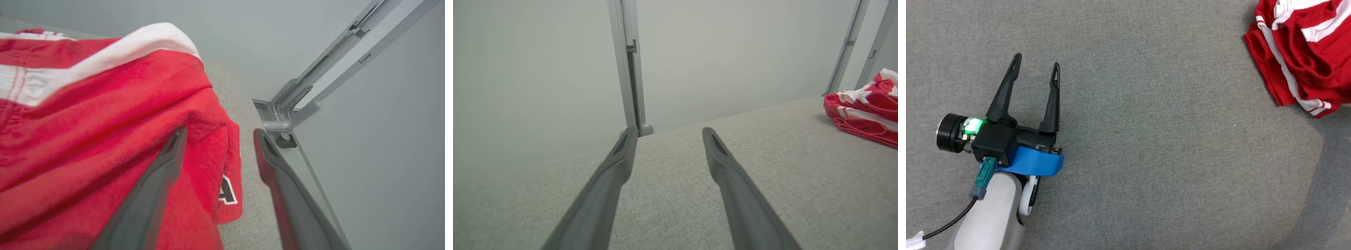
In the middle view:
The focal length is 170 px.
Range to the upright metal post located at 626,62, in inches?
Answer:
19.2 in
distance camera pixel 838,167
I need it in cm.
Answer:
19.5 cm
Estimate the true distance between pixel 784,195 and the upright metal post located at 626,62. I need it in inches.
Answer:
18.5 in
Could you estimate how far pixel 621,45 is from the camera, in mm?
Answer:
460 mm
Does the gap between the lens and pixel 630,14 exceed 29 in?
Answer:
no
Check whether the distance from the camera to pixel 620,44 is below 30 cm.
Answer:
no
